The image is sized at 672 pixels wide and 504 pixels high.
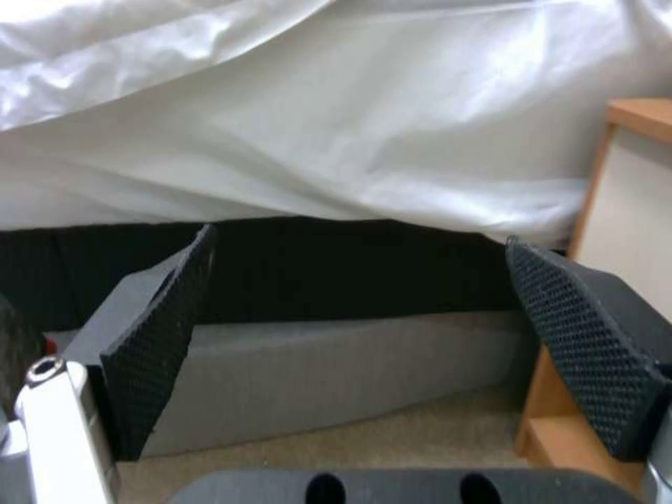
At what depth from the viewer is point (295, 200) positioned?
0.401 m

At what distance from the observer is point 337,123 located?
382mm

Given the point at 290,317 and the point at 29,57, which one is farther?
the point at 290,317

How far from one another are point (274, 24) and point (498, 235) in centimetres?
32.6

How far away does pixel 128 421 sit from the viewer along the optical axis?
76 mm

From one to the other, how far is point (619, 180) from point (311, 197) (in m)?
0.328

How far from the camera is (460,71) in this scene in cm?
37.9

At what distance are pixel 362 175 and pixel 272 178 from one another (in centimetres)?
10.4

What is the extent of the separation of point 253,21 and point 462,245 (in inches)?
13.53

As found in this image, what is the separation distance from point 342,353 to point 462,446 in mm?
246

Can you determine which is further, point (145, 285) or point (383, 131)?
point (383, 131)

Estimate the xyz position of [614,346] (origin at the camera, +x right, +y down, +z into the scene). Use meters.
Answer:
(0.063, 0.016, 0.078)

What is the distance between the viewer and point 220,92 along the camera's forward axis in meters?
0.348

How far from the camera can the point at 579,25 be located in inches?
14.67

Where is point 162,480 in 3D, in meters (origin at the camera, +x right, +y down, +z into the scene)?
(-0.277, 0.272, 0.534)

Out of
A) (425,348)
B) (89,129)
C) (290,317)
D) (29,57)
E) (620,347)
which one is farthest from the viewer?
(425,348)

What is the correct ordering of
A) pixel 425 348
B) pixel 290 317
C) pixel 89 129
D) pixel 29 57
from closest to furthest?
1. pixel 29 57
2. pixel 89 129
3. pixel 290 317
4. pixel 425 348

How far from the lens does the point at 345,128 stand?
15.15 inches

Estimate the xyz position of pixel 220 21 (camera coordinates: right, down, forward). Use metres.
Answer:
(-0.110, -0.161, 0.317)

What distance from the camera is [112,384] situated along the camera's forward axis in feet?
0.230

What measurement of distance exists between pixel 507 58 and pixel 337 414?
1.549ft

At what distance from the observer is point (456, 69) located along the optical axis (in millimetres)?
379
